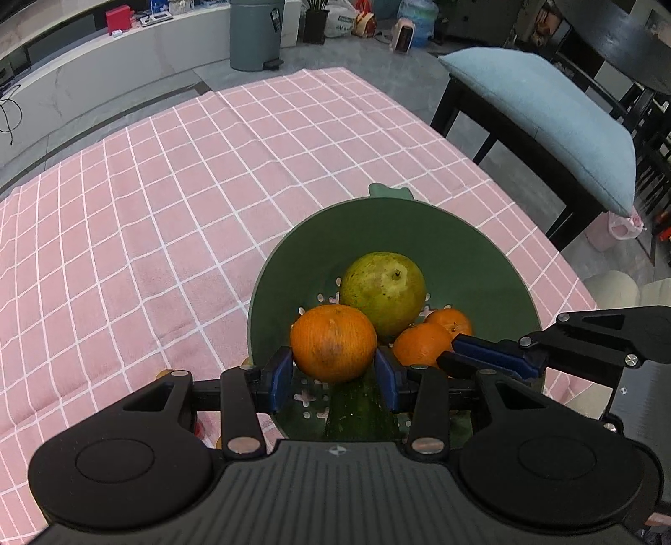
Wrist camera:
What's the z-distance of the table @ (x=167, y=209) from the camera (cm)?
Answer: 27.4
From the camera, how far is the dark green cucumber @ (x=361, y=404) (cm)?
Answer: 13.9
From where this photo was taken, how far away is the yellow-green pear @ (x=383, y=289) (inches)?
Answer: 7.7
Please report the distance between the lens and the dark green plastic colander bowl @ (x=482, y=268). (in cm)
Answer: 22.4
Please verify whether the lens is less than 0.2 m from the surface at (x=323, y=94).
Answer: no
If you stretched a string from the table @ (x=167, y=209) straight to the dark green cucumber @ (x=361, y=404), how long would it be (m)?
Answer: 0.261
